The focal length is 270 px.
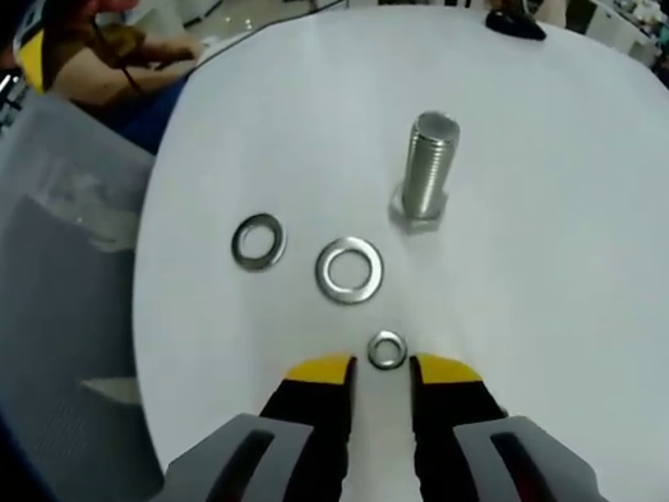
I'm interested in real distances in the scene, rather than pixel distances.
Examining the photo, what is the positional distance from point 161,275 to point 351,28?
0.332 meters

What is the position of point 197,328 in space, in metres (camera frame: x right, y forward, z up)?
(-0.083, 0.143, -0.047)

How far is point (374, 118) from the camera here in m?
0.181

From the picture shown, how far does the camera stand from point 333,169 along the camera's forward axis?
168 millimetres

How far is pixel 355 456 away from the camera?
4.16 inches

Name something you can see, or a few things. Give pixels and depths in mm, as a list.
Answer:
- upright bolt (429, 167): 100 mm
- table (593, 245): 119 mm
- small washer (386, 350): 124 mm

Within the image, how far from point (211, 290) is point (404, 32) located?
0.329m

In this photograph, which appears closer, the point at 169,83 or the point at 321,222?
the point at 321,222

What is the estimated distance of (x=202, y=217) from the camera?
6.76 inches

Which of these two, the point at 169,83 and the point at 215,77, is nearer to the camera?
the point at 215,77

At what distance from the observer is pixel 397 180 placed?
15.7cm

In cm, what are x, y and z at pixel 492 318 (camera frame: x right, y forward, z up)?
(8.0, 11.9, -3.6)

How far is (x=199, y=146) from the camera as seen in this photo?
0.663 ft

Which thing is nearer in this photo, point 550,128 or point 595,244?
point 595,244

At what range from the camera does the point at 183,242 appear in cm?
16.8

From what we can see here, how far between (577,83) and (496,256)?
0.296 m

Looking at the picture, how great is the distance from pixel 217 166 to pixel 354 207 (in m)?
0.114

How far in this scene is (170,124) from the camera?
8.98 inches
